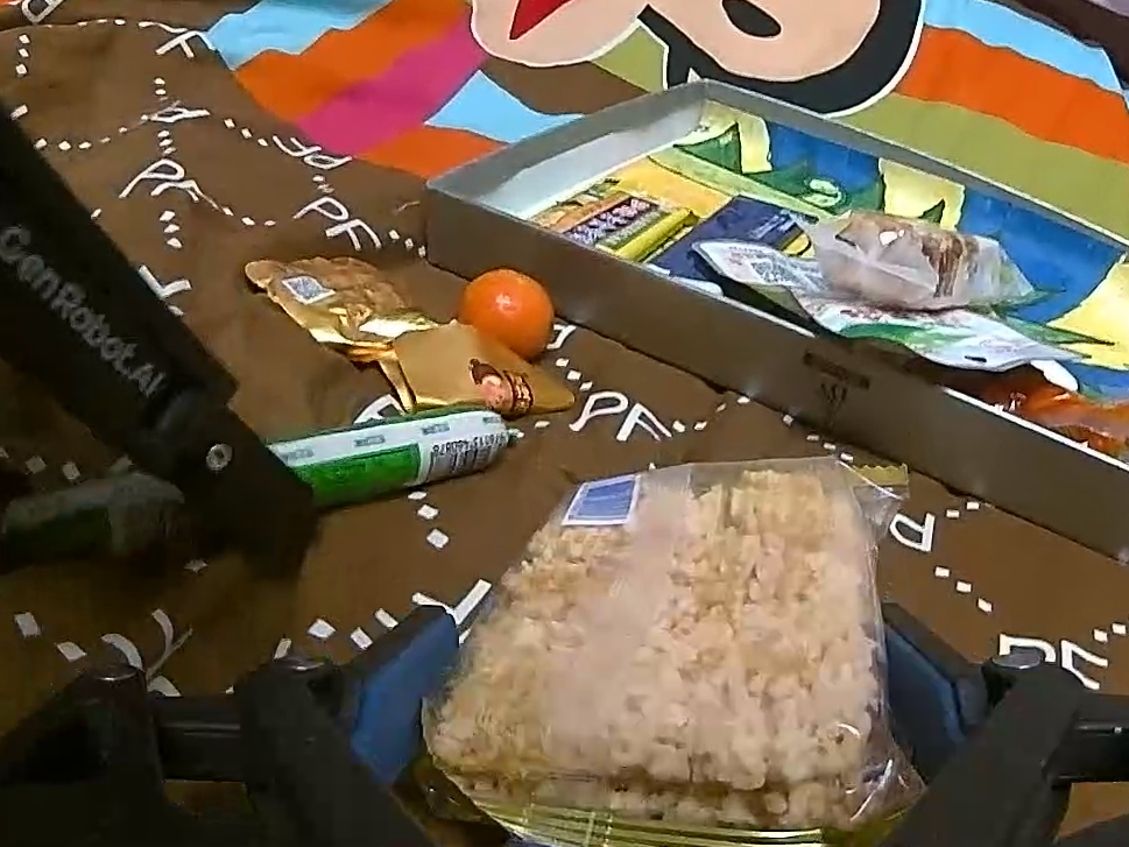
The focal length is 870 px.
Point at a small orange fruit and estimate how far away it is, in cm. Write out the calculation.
Position in the image: (505, 305)
Opposite edges: (469, 283), (551, 332)
Span in the image = sqrt((551 - 469)**2 + (332 - 283)**2) = 96 px
Real span ~ 3.4 cm
Distance = focal length * real span / span in the image = 870 * 3.4 / 96 = 30.8 cm
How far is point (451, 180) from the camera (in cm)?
35.3
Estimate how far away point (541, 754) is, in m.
0.110
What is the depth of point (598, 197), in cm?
40.8
